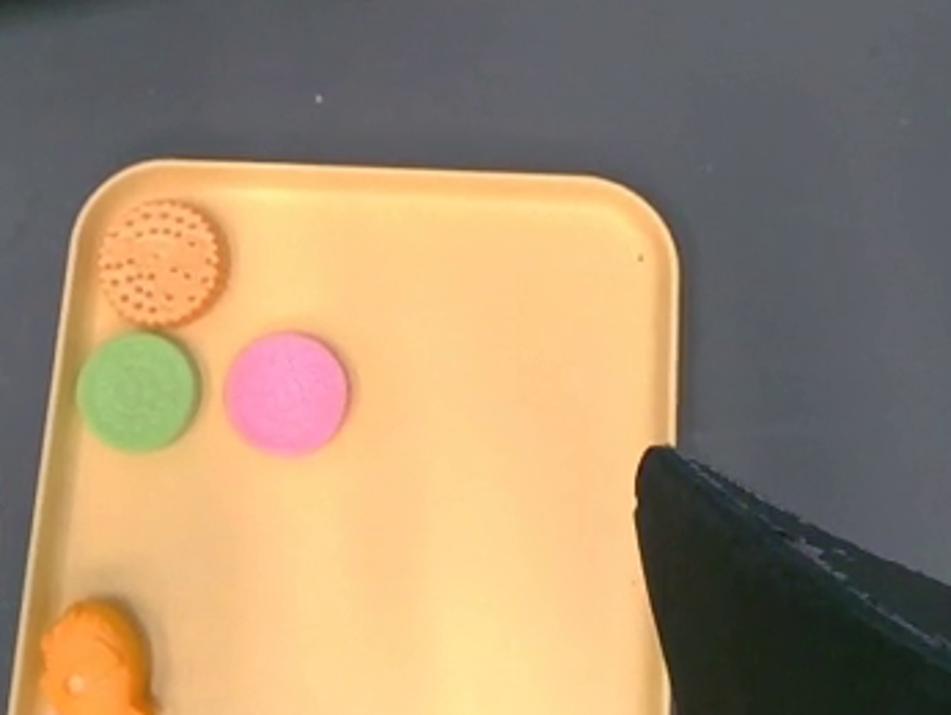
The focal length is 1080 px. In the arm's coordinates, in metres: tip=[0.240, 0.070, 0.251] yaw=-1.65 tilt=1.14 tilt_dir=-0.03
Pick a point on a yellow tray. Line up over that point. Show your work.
Yellow tray: at (399, 620)
Where the gripper would land: (405, 562)
Error right in the image: about -0.002 m
Error up in the image: about -0.019 m
Image right, in the arm's axes = (cos(yaw), sin(yaw)) = (cos(-1.65), sin(-1.65)) = (-0.079, -0.997)
Image up, in the arm's axes = (-sin(yaw), cos(yaw)) = (0.997, -0.079)
Move = error right * image right + error up * image up = -0.002 * (-0.079, -0.997) + (-0.019) * (0.997, -0.079) = (-0.019, 0.003) m
New position = tip + move = (0.240, 0.070) + (-0.019, 0.003) = (0.221, 0.073) m
Distance to move = sqrt((-0.019)^2 + 0.003^2) = 0.019 m
Lined up to begin with (within 0.02 m)? 0.019 < 0.02, so yes
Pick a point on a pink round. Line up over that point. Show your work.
Pink round: at (281, 383)
Where the gripper would land: (405, 562)
Error right in the image: about -0.043 m
Error up in the image: about 0.063 m
Image right, in the arm's axes = (cos(yaw), sin(yaw)) = (cos(-1.65), sin(-1.65)) = (-0.079, -0.997)
Image up, in the arm's axes = (-sin(yaw), cos(yaw)) = (0.997, -0.079)
Move = error right * image right + error up * image up = -0.043 * (-0.079, -0.997) + 0.063 * (0.997, -0.079) = (0.066, 0.038) m
New position = tip + move = (0.240, 0.070) + (0.066, 0.038) = (0.306, 0.108) m
Distance to move = sqrt(0.066^2 + 0.038^2) = 0.076 m
Lined up to begin with (within 0.02 m)? 0.076 >= 0.02, so no
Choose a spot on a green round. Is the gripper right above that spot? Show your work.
Green round: at (136, 383)
Where the gripper would land: (405, 562)
Error right in the image: about -0.096 m
Error up in the image: about 0.064 m
Image right, in the arm's axes = (cos(yaw), sin(yaw)) = (cos(-1.65), sin(-1.65)) = (-0.079, -0.997)
Image up, in the arm's axes = (-sin(yaw), cos(yaw)) = (0.997, -0.079)
Move = error right * image right + error up * image up = -0.096 * (-0.079, -0.997) + 0.064 * (0.997, -0.079) = (0.071, 0.091) m
New position = tip + move = (0.240, 0.070) + (0.071, 0.091) = (0.311, 0.161) m
Distance to move = sqrt(0.071^2 + 0.091^2) = 0.115 m
Lined up (within 0.02 m)? 0.115 >= 0.02, so no
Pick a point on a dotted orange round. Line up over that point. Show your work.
Dotted orange round: at (160, 254)
Where the gripper would land: (405, 562)
Error right in the image: about -0.088 m
Error up in the image: about 0.111 m
Image right, in the arm's axes = (cos(yaw), sin(yaw)) = (cos(-1.65), sin(-1.65)) = (-0.079, -0.997)
Image up, in the arm's axes = (-sin(yaw), cos(yaw)) = (0.997, -0.079)
Move = error right * image right + error up * image up = -0.088 * (-0.079, -0.997) + 0.111 * (0.997, -0.079) = (0.118, 0.079) m
New position = tip + move = (0.240, 0.070) + (0.118, 0.079) = (0.358, 0.149) m
Distance to move = sqrt(0.118^2 + 0.079^2) = 0.142 m
Lined up to begin with (within 0.02 m)? 0.142 >= 0.02, so no
